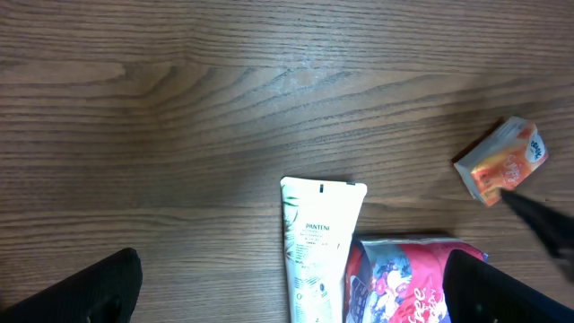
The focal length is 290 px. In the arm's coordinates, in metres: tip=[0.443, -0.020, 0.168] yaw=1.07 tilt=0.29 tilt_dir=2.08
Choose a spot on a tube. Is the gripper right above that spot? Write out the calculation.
Tube: pixel (321, 202)
Where the gripper would land: (257, 159)
Gap right in the picture ≈ 0.056 m
Gap up in the picture ≈ -0.036 m
Picture right, in the arm's axes = (cos(yaw), sin(yaw)) = (cos(1.07), sin(1.07)) = (0.480, 0.877)
Picture up, in the arm's axes = (-sin(yaw), cos(yaw)) = (-0.877, 0.480)
Move = gap right * picture right + gap up * picture up = 0.056 * (0.480, 0.877) + (-0.036) * (-0.877, 0.480) = (0.058, 0.032) m
Goal = tip + move = (0.443, -0.020) + (0.058, 0.032) = (0.501, 0.012) m
Length of the move = sqrt(0.058^2 + 0.032^2) = 0.066 m
Lined up (within 0.02 m)? 0.066 >= 0.02, so no
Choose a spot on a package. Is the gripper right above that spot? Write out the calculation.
Package: pixel (507, 156)
Where the gripper would land: (257, 159)
Gap right in the picture ≈ 0.224 m
Gap up in the picture ≈ 0.005 m
Picture right, in the arm's axes = (cos(yaw), sin(yaw)) = (cos(1.07), sin(1.07)) = (0.480, 0.877)
Picture up, in the arm's axes = (-sin(yaw), cos(yaw)) = (-0.877, 0.480)
Move = gap right * picture right + gap up * picture up = 0.224 * (0.480, 0.877) + 0.005 * (-0.877, 0.480) = (0.103, 0.199) m
Goal = tip + move = (0.443, -0.020) + (0.103, 0.199) = (0.546, 0.179) m
Length of the move = sqrt(0.103^2 + 0.199^2) = 0.224 m
Lined up (within 0.02 m)? 0.224 >= 0.02, so no
